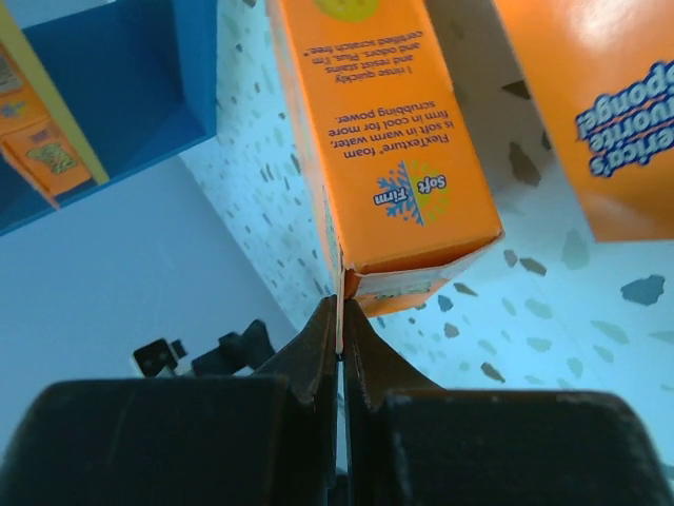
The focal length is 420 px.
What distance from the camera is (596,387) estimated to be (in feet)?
0.675

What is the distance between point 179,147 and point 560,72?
1.501 ft

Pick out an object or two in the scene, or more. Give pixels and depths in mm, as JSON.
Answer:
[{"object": "flat bright-orange rectangular packet", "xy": [390, 158], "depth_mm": 106}]

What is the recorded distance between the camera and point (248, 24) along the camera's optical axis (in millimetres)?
293

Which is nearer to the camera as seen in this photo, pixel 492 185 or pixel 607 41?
pixel 607 41

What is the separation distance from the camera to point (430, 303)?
0.979 feet

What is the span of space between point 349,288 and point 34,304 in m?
0.754

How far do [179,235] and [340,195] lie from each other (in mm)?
726

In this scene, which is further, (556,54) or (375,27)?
(375,27)

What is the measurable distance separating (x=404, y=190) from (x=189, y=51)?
1.221 ft

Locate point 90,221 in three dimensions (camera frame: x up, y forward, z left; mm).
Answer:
(66, 722, 449)

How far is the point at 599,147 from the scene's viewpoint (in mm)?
99

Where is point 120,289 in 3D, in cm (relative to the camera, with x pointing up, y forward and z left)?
(-5.2, 71.5, 39.1)

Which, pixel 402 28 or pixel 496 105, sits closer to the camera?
pixel 402 28

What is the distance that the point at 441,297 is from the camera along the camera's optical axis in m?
0.282

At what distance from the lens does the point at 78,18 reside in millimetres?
477

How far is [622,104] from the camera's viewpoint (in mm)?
90

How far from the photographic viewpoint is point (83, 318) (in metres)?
0.689
